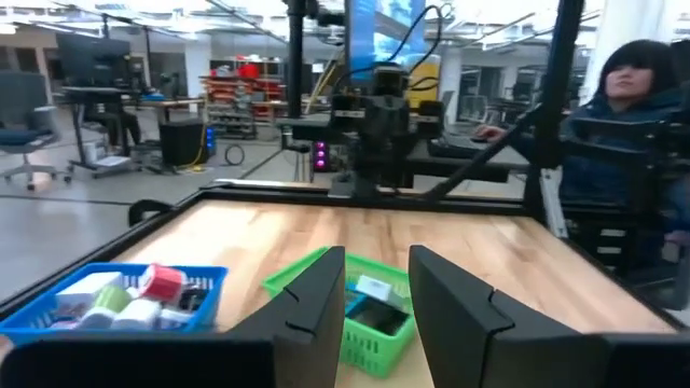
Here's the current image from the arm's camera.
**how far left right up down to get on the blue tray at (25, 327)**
284 mm left and 148 mm down

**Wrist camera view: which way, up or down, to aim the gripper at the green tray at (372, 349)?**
down

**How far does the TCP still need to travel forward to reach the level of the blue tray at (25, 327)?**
140 mm

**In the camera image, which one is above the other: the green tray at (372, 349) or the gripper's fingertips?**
the gripper's fingertips

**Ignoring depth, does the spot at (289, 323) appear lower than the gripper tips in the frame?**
yes

